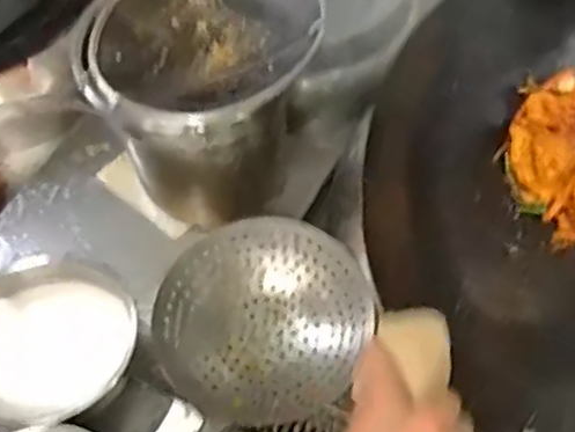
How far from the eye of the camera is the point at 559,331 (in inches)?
26.82

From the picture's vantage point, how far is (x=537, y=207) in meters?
0.706

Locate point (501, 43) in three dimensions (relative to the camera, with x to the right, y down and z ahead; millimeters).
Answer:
(188, -148, 639)

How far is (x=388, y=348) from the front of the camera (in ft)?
1.659

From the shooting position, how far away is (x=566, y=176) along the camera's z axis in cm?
67.2

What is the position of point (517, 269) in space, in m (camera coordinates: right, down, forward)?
(0.224, 0.052, 0.687)

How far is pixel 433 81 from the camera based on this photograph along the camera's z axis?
61.2 cm

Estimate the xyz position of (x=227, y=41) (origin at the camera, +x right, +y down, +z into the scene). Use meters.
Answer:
(-0.061, -0.186, 0.826)

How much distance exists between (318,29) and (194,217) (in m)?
0.277

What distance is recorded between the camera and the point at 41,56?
986 mm

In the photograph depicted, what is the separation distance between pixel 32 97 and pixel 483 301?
0.657 meters

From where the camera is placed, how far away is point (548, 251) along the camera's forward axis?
706 mm

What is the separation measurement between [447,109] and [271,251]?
29.3 centimetres

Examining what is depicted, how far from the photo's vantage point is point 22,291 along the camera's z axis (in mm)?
790

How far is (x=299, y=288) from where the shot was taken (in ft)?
2.759

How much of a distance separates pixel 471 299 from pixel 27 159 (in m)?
0.676

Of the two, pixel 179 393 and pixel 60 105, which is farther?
pixel 60 105

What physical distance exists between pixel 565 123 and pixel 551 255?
12.8cm

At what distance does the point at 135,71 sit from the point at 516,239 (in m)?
0.428

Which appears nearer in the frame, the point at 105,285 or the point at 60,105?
the point at 105,285
